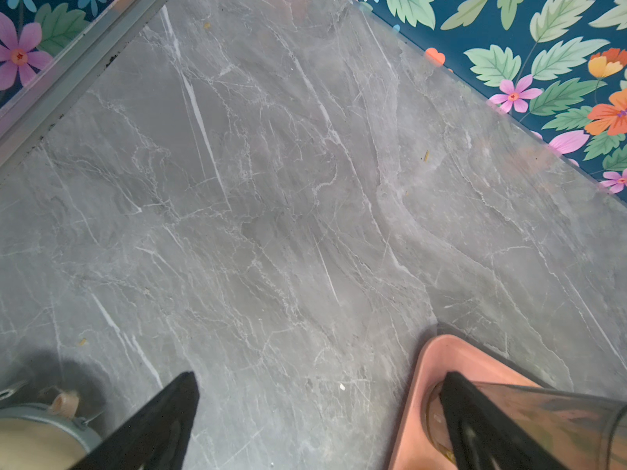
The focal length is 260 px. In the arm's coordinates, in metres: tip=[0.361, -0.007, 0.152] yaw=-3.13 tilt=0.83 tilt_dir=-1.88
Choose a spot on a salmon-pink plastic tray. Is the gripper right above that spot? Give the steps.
Salmon-pink plastic tray: at (446, 355)
Where the gripper would land: (273, 351)
Gap right in the image ≈ 0.171 m
Gap up in the image ≈ -0.008 m
Image right, in the arm's axes = (cos(yaw), sin(yaw)) = (cos(-3.13), sin(-3.13)) = (-1.000, -0.012)
Image up, in the arm's axes = (-sin(yaw), cos(yaw)) = (0.012, -1.000)
Move = gap right × image right + gap up × image up = 0.171 × (-1.000, -0.012) + (-0.008) × (0.012, -1.000) = (-0.171, 0.006) m
Goal = tip + move = (0.361, -0.007) + (-0.171, 0.006) = (0.190, -0.001) m
Distance to move = √((-0.171)² + 0.006²) = 0.171 m
Lined up (within 0.02 m)? 0.171 ≥ 0.02, so no
